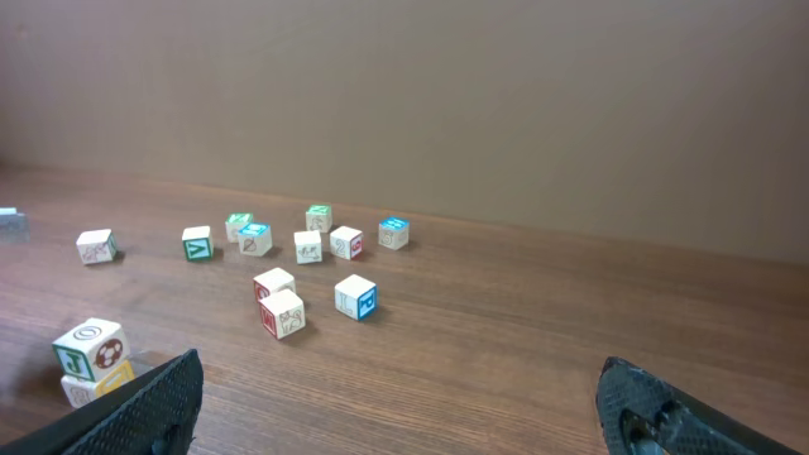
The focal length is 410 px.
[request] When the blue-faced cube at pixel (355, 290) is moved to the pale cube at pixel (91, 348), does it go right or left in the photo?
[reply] left
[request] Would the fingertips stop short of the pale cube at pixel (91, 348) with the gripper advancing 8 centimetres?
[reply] yep
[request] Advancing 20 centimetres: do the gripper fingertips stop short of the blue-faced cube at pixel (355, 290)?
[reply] yep
